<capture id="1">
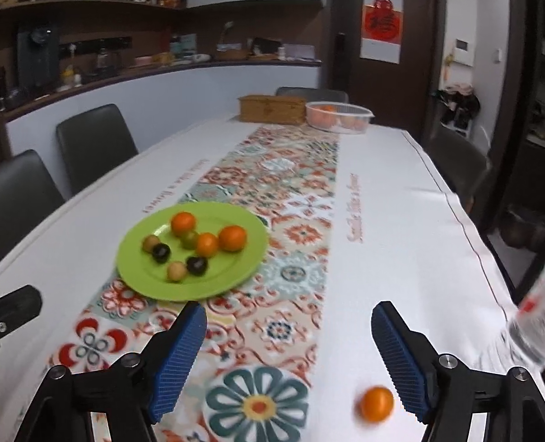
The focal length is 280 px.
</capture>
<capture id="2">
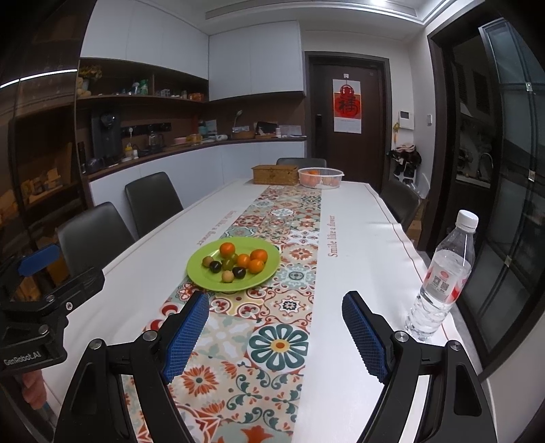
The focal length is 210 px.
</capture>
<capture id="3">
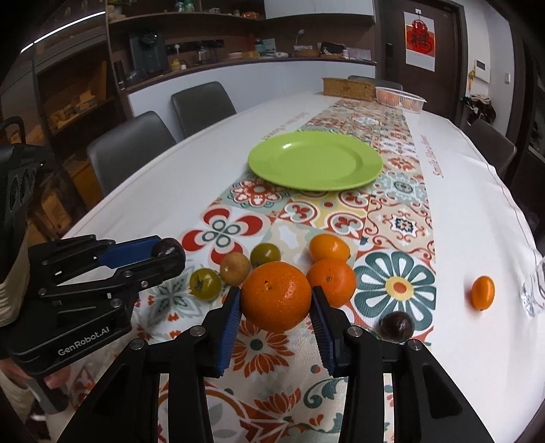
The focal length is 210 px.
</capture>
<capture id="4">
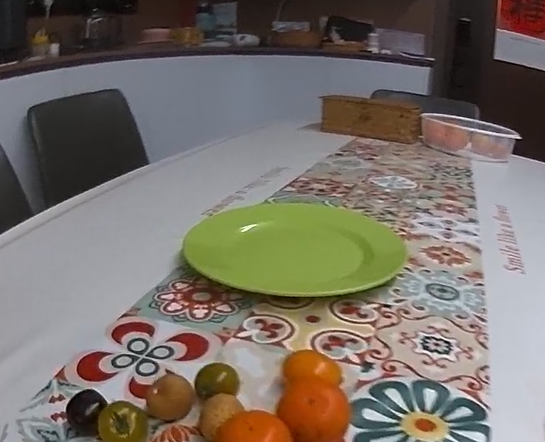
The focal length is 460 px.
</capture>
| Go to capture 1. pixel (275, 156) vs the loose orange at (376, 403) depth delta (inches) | 20.8 |
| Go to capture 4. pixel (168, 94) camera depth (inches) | 64.4 |
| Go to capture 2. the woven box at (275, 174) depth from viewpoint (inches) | 45.0 |
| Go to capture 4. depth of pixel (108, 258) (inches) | 18.0 |
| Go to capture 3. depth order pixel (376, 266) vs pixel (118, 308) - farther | pixel (376, 266) |
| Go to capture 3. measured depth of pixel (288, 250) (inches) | 8.2 |
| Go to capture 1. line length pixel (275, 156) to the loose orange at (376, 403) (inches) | 24.4 |
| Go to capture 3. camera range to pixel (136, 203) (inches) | 12.2 |
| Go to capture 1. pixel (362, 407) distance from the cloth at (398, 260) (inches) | 9.2 |
